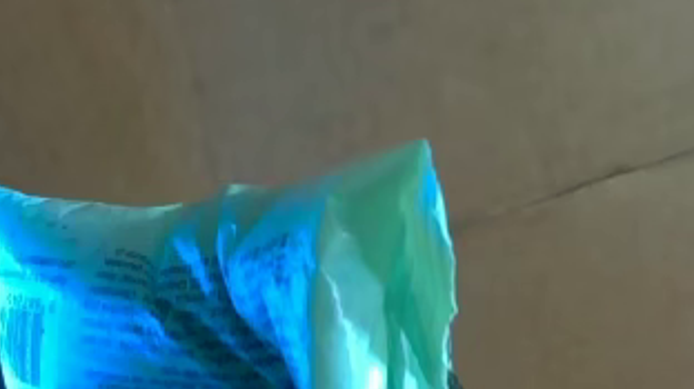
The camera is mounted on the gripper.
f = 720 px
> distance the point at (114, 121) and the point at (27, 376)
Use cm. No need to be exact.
11 cm
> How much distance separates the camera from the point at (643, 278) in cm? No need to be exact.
23 cm
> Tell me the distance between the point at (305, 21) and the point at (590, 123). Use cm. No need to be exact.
9 cm
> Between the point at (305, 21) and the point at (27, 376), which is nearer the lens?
the point at (27, 376)
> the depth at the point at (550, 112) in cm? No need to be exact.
22 cm
